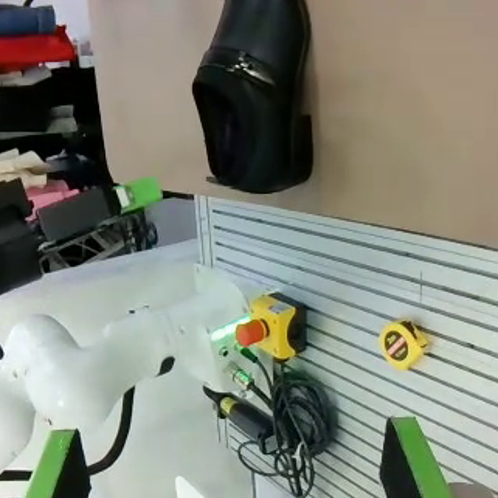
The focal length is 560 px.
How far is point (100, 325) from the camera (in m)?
2.008
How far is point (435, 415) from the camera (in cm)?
68.3
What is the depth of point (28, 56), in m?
1.680
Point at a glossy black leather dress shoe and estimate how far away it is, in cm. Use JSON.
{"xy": [250, 73], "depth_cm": 50.4}
